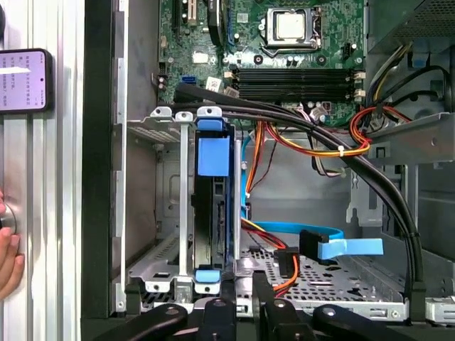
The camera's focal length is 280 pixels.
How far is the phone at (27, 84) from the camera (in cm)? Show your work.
True span ≈ 7.9 cm
Endpoints: (27, 49), (27, 112)
Span in the image = 112 - 49 = 63 px
Distance from the camera = focal length * true span / span in the image = 280 * 7.9 / 63 = 35.1 cm
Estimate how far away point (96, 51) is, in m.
0.18
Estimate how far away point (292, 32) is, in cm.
32.7
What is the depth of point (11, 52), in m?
0.35
